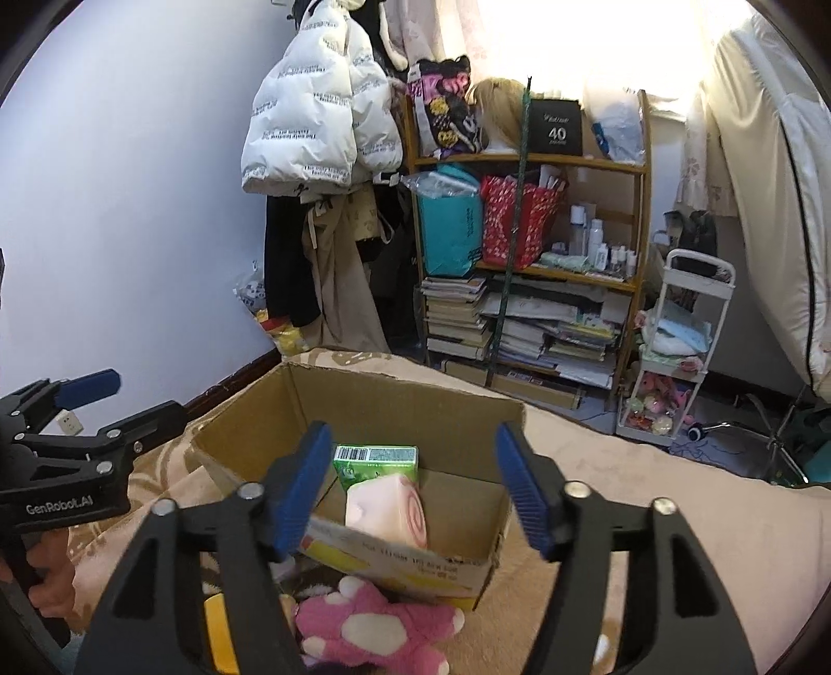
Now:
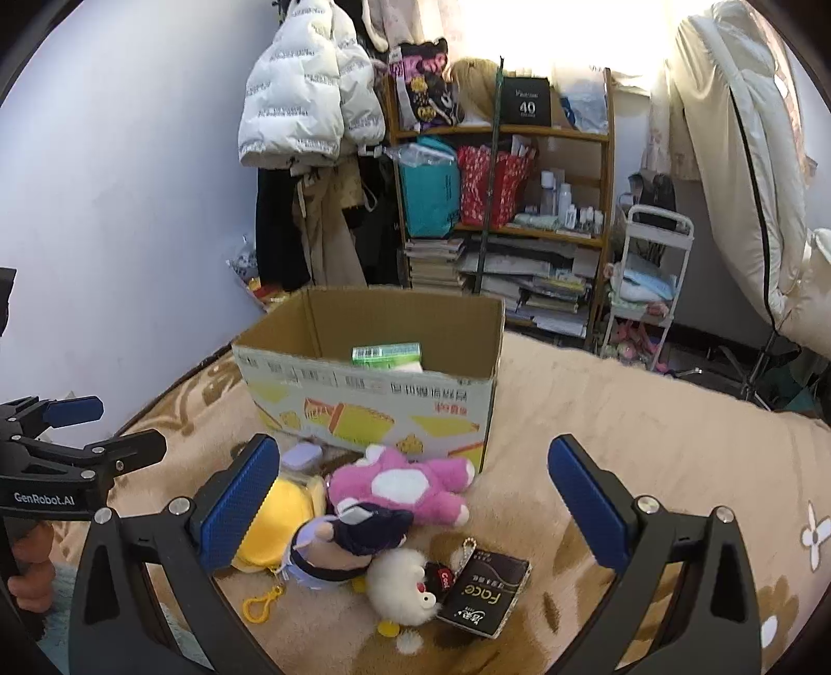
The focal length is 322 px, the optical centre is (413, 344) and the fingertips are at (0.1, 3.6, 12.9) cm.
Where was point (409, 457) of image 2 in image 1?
[389, 594]
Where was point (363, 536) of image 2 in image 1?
out of view
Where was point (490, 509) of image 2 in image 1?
[479, 650]
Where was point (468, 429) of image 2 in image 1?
[459, 588]
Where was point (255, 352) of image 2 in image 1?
[213, 461]
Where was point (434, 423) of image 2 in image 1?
[418, 578]
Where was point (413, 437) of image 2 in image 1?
[395, 580]
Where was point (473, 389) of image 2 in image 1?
[466, 568]
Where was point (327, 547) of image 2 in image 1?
out of view
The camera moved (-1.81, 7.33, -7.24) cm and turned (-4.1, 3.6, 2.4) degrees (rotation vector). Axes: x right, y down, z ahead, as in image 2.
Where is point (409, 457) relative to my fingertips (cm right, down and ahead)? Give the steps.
Match in image 1: (389, 594)
Lens distortion: too large to triangulate
Depth ≈ 27.9 cm
Right of the camera ≈ -0.4 cm
Down from the camera ≈ 10.2 cm
From the fingertips = (right, down, depth) - fingertips = (-0.4, 10.2, 27.9) - (0.1, 3.6, 12.9) = (-0.5, 6.6, 15.0) cm
Is that point where the fingertips would close? no
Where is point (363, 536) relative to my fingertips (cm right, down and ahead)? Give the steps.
Match in image 1: out of view, so can't triangulate
Depth ≈ 16.7 cm
Right of the camera ≈ -3.0 cm
Down from the camera ≈ 11.5 cm
From the fingertips = (right, down, depth) - fingertips = (-3.0, 11.5, 16.7) - (0.1, 3.6, 12.9) = (-3.1, 7.9, 3.8) cm
Is that point where the fingertips would close? no
